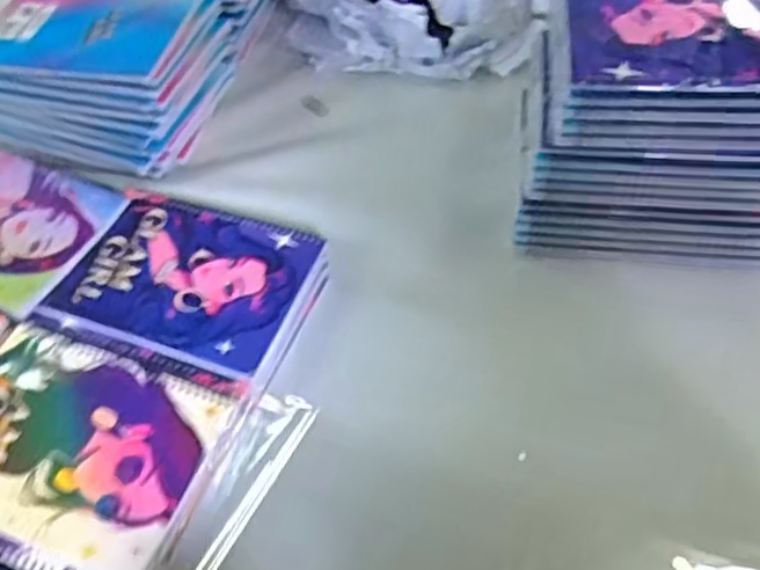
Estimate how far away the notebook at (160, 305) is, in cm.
63.4
